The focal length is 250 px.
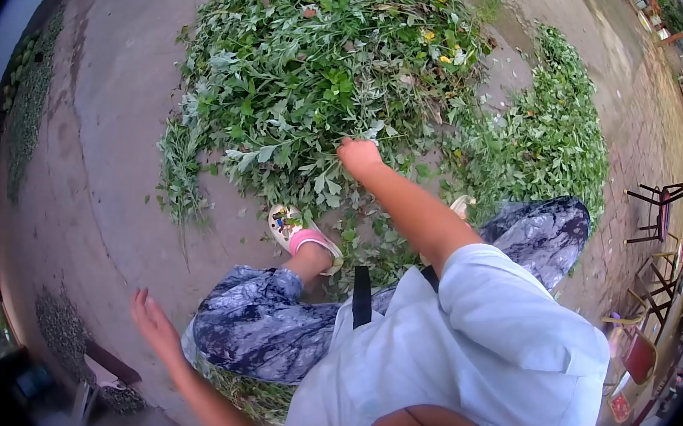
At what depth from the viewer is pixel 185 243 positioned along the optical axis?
0.753m

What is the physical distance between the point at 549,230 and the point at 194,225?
934 mm

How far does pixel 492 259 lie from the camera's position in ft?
0.789

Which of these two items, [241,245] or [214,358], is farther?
[241,245]

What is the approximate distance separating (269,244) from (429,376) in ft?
2.151

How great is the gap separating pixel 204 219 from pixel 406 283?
2.097 feet

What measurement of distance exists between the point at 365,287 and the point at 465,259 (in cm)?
25.2

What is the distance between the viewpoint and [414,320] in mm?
243

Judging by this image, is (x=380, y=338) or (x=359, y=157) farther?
(x=359, y=157)

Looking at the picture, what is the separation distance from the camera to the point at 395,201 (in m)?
0.389

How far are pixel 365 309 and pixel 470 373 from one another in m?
0.255

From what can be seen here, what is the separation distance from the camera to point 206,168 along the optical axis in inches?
29.13

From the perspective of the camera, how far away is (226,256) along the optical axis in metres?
0.771

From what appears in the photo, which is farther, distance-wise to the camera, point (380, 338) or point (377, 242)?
point (377, 242)

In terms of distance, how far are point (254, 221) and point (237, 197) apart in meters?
0.092

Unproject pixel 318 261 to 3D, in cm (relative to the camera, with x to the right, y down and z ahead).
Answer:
(-6.0, 12.7, 65.9)

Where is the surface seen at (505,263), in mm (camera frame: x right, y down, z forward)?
(177, 58, 230)

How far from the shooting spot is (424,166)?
73.8 cm

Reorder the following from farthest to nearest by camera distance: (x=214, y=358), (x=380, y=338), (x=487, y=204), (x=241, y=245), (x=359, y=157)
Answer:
(x=241, y=245), (x=487, y=204), (x=359, y=157), (x=214, y=358), (x=380, y=338)

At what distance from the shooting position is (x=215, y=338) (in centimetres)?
31.2

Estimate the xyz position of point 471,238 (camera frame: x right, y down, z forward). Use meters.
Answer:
(0.170, 0.036, 0.301)

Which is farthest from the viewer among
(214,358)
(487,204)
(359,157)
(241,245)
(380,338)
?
(241,245)

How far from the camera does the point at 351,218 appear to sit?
0.751 meters
